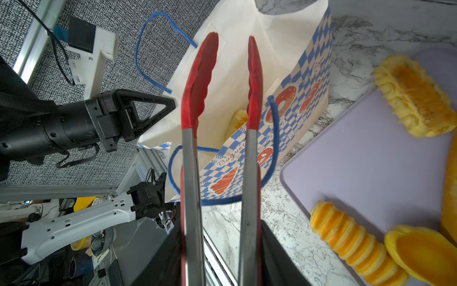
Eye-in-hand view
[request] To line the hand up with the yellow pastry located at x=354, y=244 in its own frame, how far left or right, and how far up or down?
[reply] Right: 22.6 cm; down: 18.4 cm.
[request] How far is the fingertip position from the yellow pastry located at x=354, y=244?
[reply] Around 30.8 cm.
